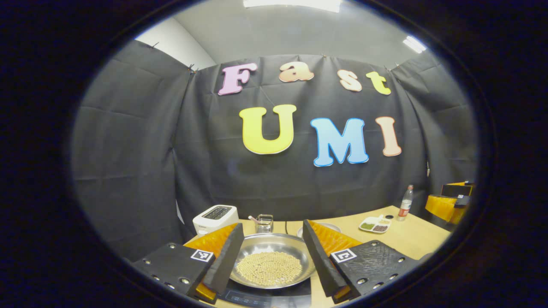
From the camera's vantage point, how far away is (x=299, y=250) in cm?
34.5

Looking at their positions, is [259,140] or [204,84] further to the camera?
[204,84]

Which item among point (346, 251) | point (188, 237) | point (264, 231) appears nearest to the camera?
point (346, 251)

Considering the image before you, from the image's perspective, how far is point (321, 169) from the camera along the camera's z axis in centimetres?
77.0

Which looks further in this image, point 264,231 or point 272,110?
point 272,110

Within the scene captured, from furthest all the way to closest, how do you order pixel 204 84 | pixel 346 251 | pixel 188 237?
pixel 204 84
pixel 188 237
pixel 346 251

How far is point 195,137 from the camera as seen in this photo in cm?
82.1

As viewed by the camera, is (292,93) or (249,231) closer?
(249,231)

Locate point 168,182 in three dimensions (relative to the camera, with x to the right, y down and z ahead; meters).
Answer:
(-0.690, 0.193, 0.694)

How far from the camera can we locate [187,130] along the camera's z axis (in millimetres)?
825

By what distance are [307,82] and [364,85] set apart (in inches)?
19.48

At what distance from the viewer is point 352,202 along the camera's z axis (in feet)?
2.387

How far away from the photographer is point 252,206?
0.791 m

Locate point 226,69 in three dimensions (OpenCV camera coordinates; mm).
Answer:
(-414, -866, 915)

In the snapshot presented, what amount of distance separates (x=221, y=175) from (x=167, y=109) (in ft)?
2.346

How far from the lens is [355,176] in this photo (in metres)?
0.741

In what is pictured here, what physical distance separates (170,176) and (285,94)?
0.993m

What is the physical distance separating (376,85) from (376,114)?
0.355 meters

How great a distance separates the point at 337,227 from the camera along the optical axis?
0.537 m

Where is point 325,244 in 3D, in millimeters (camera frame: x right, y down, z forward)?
(44, 83, 87)

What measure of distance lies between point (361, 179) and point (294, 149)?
1.613ft

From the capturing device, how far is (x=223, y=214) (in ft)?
1.706

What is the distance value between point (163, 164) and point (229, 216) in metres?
0.606
